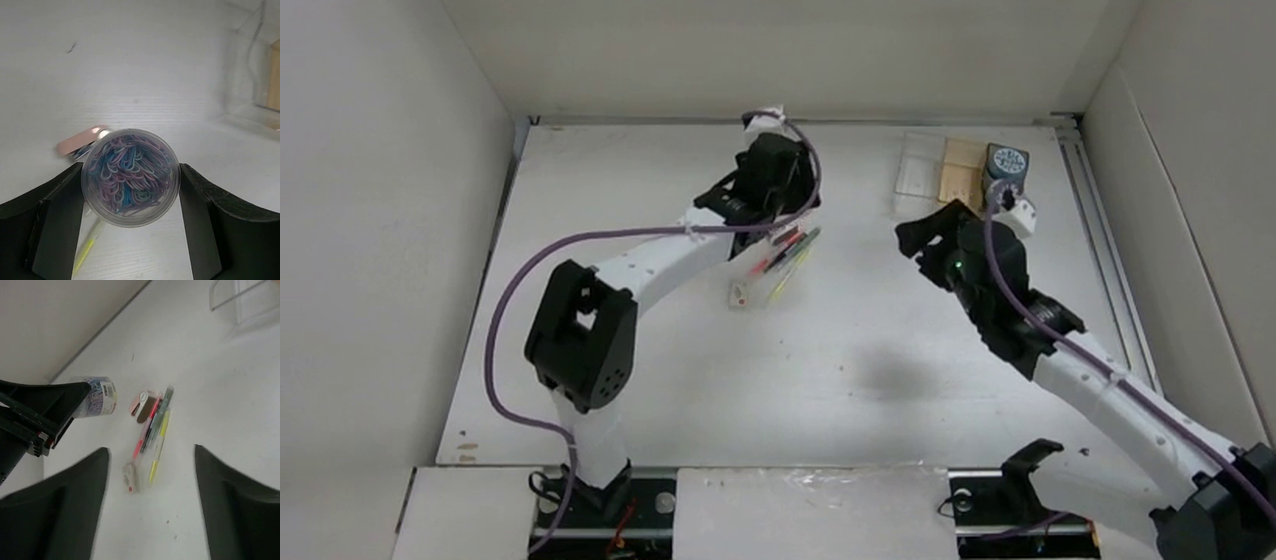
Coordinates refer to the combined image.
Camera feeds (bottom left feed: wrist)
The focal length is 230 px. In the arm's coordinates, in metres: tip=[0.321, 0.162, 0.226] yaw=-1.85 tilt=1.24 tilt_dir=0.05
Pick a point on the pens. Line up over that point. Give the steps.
Pens: pixel (156, 426)
Where the gripper would land: (268, 462)
Error right in the picture ≈ -0.189 m
Error up in the picture ≈ 0.075 m
Picture right, in the arm's axes = (cos(yaw), sin(yaw)) = (cos(-1.85), sin(-1.85)) = (-0.276, -0.961)
Picture up, in the arm's axes = (-sin(yaw), cos(yaw)) = (0.961, -0.276)
Move = error right × picture right + error up × picture up = -0.189 × (-0.276, -0.961) + 0.075 × (0.961, -0.276) = (0.124, 0.161) m
New position = tip + move = (0.321, 0.162) + (0.124, 0.161) = (0.445, 0.323) m
Length of the move = √(0.124² + 0.161²) = 0.203 m
Lined up before the move (within 0.02 m)? 0.203 ≥ 0.02, so no
